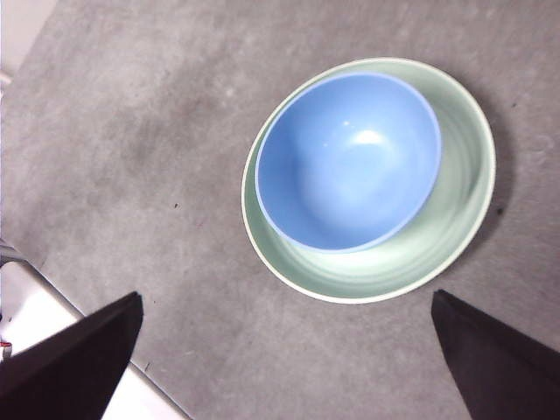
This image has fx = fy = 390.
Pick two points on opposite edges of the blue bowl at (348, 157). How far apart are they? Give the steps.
True span ≈ 13.5 cm
Edge pixels: (256, 162), (439, 162)
Apparent span = 439 - 256 = 183 px
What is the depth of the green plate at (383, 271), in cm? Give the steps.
True span ≈ 19.7 cm
Edge pixels: (275, 274), (462, 86)
Apparent span = √((462 - 275)² + (274 - 86)²) = 265 px
Distance from the camera = focal length × true span / apparent span = 390 × 19.7 / 265 = 29.0 cm
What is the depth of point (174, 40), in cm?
50.5
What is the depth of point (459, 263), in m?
0.280
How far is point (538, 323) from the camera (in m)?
0.248
